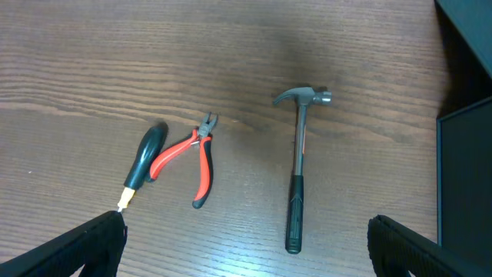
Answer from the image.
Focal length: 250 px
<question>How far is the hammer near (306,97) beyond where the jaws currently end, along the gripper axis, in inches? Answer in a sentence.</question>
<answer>To be level with the hammer near (306,97), the gripper must still advance 8.3 in.</answer>
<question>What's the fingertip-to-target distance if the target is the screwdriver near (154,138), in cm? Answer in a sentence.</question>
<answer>The distance from the fingertips to the screwdriver near (154,138) is 22.4 cm.</answer>
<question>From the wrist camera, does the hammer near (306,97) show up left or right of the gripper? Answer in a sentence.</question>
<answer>In the photo, the hammer near (306,97) is found to the right of the gripper.</answer>
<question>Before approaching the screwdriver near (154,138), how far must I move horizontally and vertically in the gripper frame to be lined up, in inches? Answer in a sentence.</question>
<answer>Aligning the claw with the screwdriver near (154,138) in the gripper's own frame takes 4.2 in left and 2.1 in down.</answer>
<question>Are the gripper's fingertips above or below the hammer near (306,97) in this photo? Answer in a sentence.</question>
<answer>The gripper's fingertips appear below the hammer near (306,97) in the photo.</answer>
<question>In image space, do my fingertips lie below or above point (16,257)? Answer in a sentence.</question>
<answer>In the image, the fingertips are above point (16,257).</answer>
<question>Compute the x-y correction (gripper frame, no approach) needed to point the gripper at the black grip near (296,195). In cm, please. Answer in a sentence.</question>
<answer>The in-plane displacement from the gripper axis to the black grip near (296,195) amounts to 5.3 cm right and 10.2 cm down.</answer>
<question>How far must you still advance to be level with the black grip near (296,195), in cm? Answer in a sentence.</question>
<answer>The approach-axis offset between the TCP and the black grip near (296,195) is 14.6 cm.</answer>
